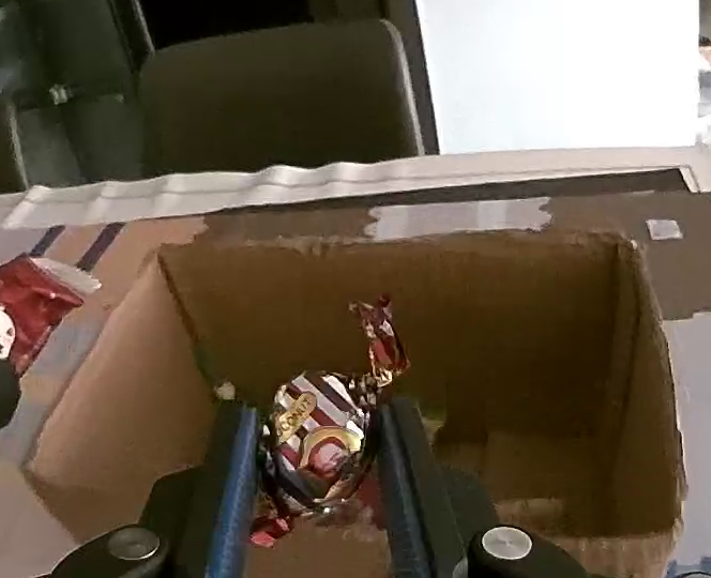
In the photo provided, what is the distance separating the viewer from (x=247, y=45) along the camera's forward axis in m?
0.77

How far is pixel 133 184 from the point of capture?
742 mm

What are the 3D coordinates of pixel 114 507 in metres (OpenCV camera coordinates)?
(-0.083, 0.078, 0.211)

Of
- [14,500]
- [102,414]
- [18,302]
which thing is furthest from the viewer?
[14,500]

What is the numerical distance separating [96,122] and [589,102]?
1.36 m

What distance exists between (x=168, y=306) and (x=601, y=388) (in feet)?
0.74

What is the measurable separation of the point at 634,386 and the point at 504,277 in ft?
0.25

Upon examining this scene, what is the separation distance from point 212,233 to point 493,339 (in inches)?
14.90

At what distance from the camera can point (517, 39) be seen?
1.26 m

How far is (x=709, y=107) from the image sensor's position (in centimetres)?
164.5

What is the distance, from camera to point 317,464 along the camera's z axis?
105mm

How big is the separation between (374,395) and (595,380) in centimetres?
23.4

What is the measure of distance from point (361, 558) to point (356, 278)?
14.6 centimetres

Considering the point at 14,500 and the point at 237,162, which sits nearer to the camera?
the point at 14,500

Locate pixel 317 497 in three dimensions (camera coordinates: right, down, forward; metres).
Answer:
(-0.006, 0.035, 0.106)

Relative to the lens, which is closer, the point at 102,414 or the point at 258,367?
the point at 102,414

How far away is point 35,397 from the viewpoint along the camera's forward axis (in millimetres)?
478

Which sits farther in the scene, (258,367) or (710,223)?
(710,223)

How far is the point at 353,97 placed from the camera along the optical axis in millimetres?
748

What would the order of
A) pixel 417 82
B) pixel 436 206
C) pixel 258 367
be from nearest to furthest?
pixel 258 367 < pixel 436 206 < pixel 417 82

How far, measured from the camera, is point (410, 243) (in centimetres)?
29.1

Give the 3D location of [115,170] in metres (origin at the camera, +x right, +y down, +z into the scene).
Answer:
(-0.734, -0.356, 1.905)

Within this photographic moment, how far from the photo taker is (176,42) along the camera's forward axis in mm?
1662
